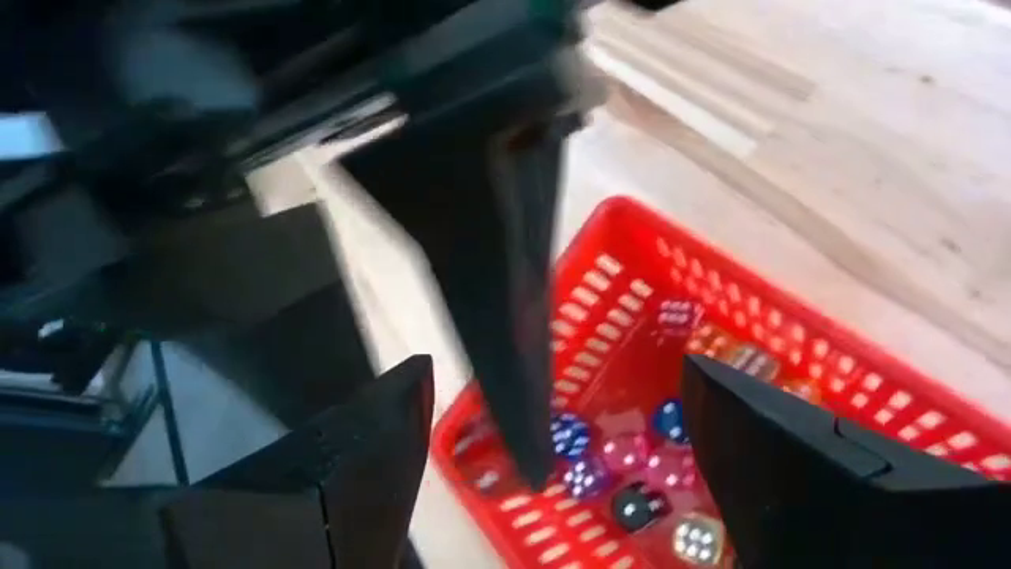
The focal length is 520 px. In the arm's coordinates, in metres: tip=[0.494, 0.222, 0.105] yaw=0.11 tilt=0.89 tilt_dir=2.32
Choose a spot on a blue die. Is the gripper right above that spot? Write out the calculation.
Blue die: pixel (668, 418)
Spot straight below the gripper: (565, 371)
Error right in the image ≈ -0.013 m (as if seen from straight overhead; perspective puts the point's pixel right of the landing spot)
Error up in the image ≈ -0.005 m
Image right, in the arm's axes = (cos(yaw), sin(yaw)) = (cos(0.11), sin(0.11)) = (0.994, 0.110)
Image up, in the arm's axes = (-sin(yaw), cos(yaw)) = (-0.110, 0.994)
Move = error right × image right + error up × image up = -0.013 × (0.994, 0.110) + (-0.005) × (-0.110, 0.994) = (-0.012, -0.006) m
Target = tip + move = (0.494, 0.222) + (-0.012, -0.006) = (0.482, 0.216) m
Distance to move = √((-0.012)² + (-0.006)²) = 0.013 m
Lined up (within 0.02 m)? 0.013 < 0.02, so yes
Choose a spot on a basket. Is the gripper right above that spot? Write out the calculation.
Basket: pixel (634, 266)
Spot straight below the gripper: (565, 371)
Error right in the image ≈ -0.015 m (as if seen from straight overhead; perspective puts the point's pixel right of the landing spot)
Error up in the image ≈ 0.049 m
Image right, in the arm's axes = (cos(yaw), sin(yaw)) = (cos(0.11), sin(0.11)) = (0.994, 0.110)
Image up, in the arm's axes = (-sin(yaw), cos(yaw)) = (-0.110, 0.994)
Move = error right × image right + error up × image up = -0.015 × (0.994, 0.110) + 0.049 × (-0.110, 0.994) = (-0.020, 0.047) m
Target = tip + move = (0.494, 0.222) + (-0.020, 0.047) = (0.474, 0.269) m
Distance to move = √((-0.020)² + 0.047²) = 0.051 m
Lined up (within 0.02 m)? 0.051 ≥ 0.02, so no
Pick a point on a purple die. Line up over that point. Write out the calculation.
Purple die: pixel (585, 479)
Spot straight below the gripper: (565, 371)
Error right in the image ≈ -0.046 m (as if seen from straight overhead; perspective puts the point's pixel right of the landing spot)
Error up in the image ≈ -0.026 m
Image right, in the arm's axes = (cos(yaw), sin(yaw)) = (cos(0.11), sin(0.11)) = (0.994, 0.110)
Image up, in the arm's axes = (-sin(yaw), cos(yaw)) = (-0.110, 0.994)
Move = error right × image right + error up × image up = -0.046 × (0.994, 0.110) + (-0.026) × (-0.110, 0.994) = (-0.043, -0.031) m
Target = tip + move = (0.494, 0.222) + (-0.043, -0.031) = (0.451, 0.191) m
Distance to move = √((-0.043)² + (-0.031)²) = 0.053 m
Lined up to begin with (within 0.02 m)? 0.053 ≥ 0.02, so no
